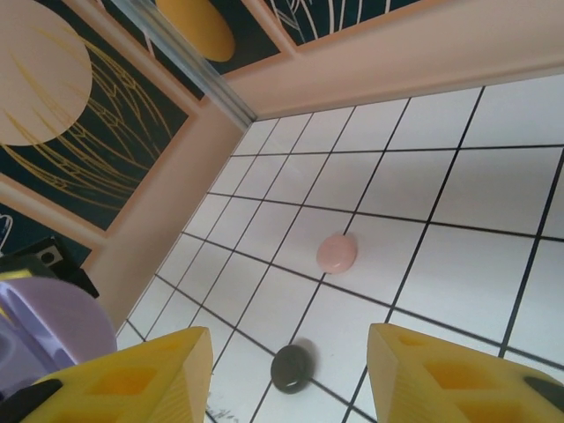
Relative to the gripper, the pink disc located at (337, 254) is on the right.
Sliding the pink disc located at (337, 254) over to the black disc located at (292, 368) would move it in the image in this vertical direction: down.
